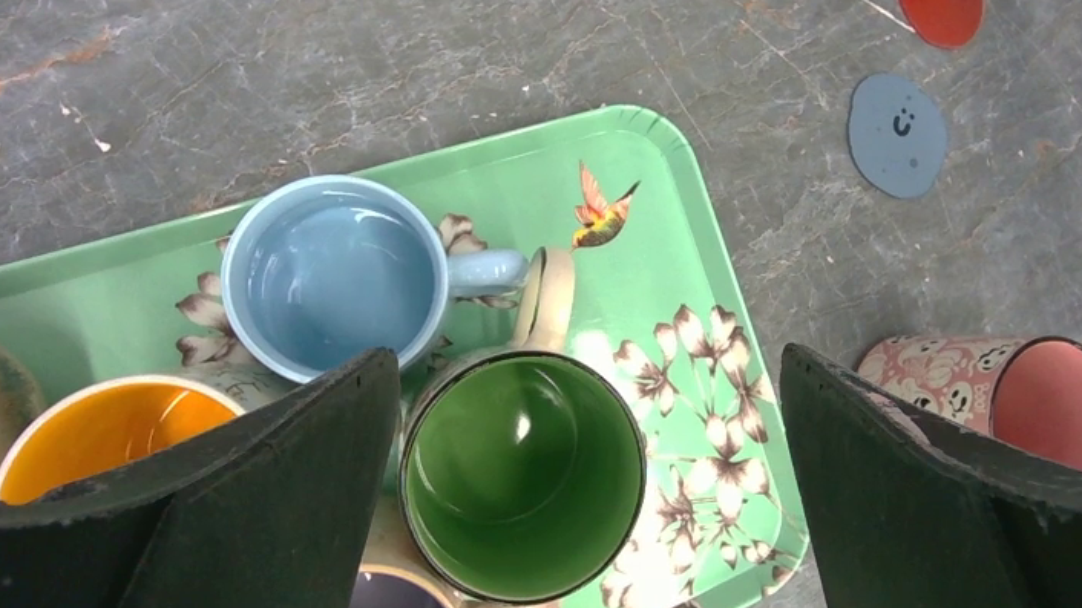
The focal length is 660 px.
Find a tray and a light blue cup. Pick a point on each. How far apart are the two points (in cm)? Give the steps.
Tray: at (103, 310), depth ≈ 32.8 cm
Light blue cup: at (342, 279), depth ≈ 35.5 cm
Offset across the image ≈ 11.2 cm
Depth offset = 35.5 - 32.8 = 2.7 cm
Straight-line distance = sqrt(offset across the image^2 + depth offset^2) = sqrt(11.2^2 + 2.7^2) = 11.5 cm
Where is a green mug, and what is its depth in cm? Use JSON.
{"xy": [523, 472], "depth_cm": 36.5}
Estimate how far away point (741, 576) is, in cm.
40.5
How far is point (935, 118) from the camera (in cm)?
47.6
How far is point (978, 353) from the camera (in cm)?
35.4
